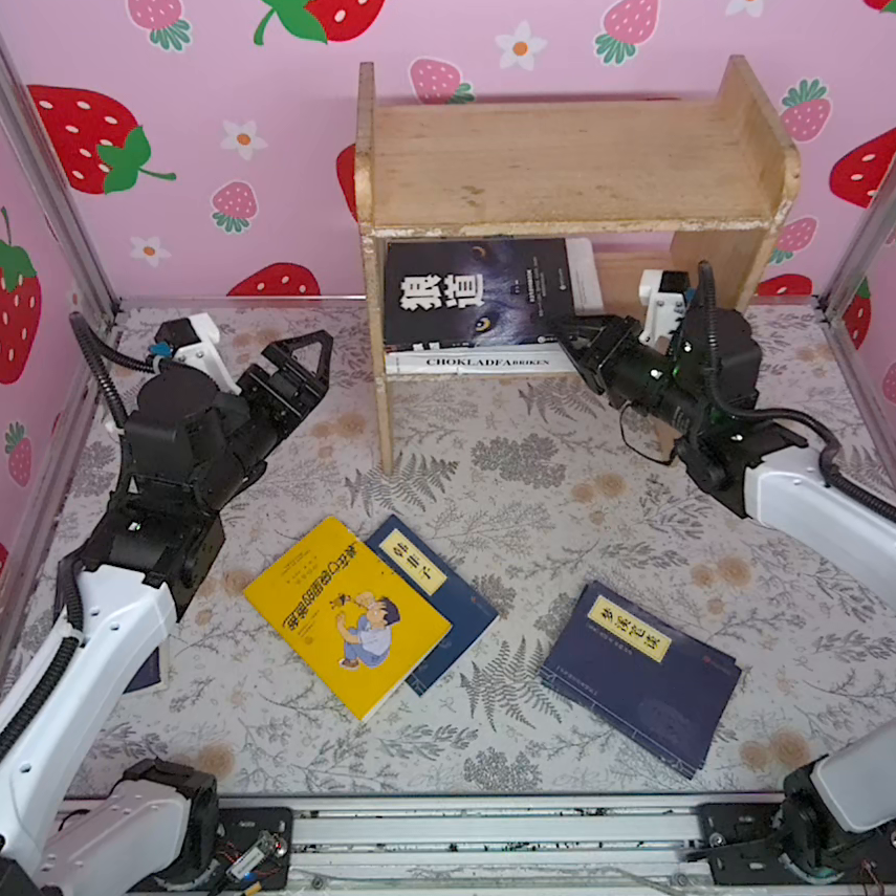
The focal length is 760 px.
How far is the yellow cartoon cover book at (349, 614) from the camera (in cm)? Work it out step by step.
Edge pixels: (288, 553), (410, 676)
True size ≈ 20.7 cm
Size in pixels = sqrt((410 - 288)^2 + (676 - 553)^2) = 173 px
Depth = focal length * true size / size in pixels = 760 * 20.7 / 173 = 90.9 cm
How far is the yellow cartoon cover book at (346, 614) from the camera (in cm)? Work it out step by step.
Edge pixels: (301, 660), (392, 569)
True size ≈ 14.5 cm
Size in pixels = sqrt((392 - 301)^2 + (660 - 569)^2) = 129 px
Depth = focal length * true size / size in pixels = 760 * 14.5 / 129 = 85.4 cm
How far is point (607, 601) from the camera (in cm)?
89.4
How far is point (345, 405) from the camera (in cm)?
111.6
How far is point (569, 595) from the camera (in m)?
0.925
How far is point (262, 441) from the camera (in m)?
0.662
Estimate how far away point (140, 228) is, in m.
1.169
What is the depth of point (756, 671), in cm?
87.0
